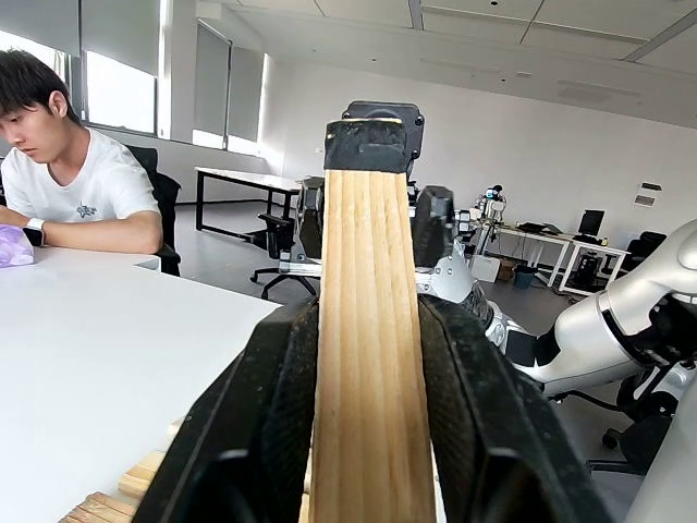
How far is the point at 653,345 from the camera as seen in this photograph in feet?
0.906

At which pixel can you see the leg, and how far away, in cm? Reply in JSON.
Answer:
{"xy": [369, 327], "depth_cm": 8.8}

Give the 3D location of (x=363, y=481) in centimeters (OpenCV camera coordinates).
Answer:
(0.1, 4.4, 7.4)

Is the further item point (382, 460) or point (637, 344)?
point (637, 344)

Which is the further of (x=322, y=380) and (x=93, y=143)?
(x=93, y=143)

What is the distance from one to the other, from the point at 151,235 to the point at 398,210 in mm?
885

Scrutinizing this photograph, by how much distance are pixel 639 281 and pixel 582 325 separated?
0.193 feet

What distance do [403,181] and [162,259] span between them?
0.931 meters

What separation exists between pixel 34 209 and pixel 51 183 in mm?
85

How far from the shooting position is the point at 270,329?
0.237 feet

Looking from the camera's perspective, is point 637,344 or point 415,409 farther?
point 637,344

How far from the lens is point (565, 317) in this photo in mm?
330

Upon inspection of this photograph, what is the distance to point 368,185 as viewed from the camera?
0.112 metres

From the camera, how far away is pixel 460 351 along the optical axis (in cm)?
6.5

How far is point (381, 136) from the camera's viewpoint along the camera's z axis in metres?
0.122

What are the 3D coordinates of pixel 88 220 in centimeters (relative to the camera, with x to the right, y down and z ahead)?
(-69.3, -15.9, 84.9)

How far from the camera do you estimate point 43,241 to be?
748 millimetres

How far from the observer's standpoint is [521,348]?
33.9 cm
